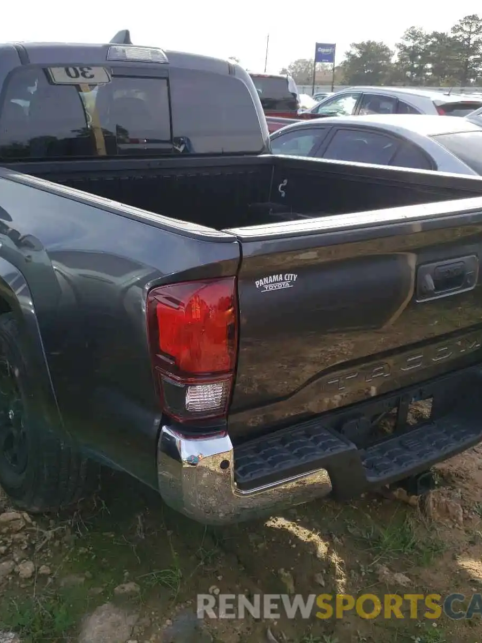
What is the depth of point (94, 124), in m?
3.486
